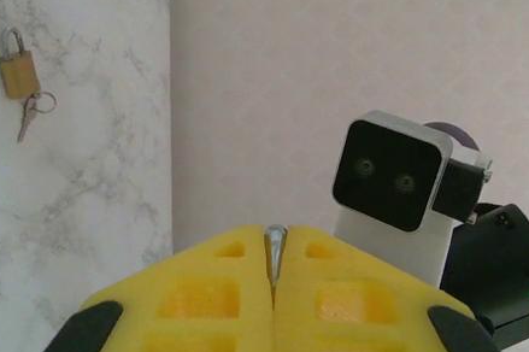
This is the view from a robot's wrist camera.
**Question:** Can u tell how long the brass padlock near (18,69) is
**Answer:** Roughly 4.4 cm.

**Question:** How much jaw opening does the brass padlock near (18,69) require?
**Answer:** Roughly 2.0 cm.

**Question:** Give the depth of the key near (28,109) relative to the camera.
**Answer:** Roughly 30.7 cm.

**Question:** Depth of the brass padlock near (18,69) from the viewer?
**Answer:** Roughly 28.4 cm.

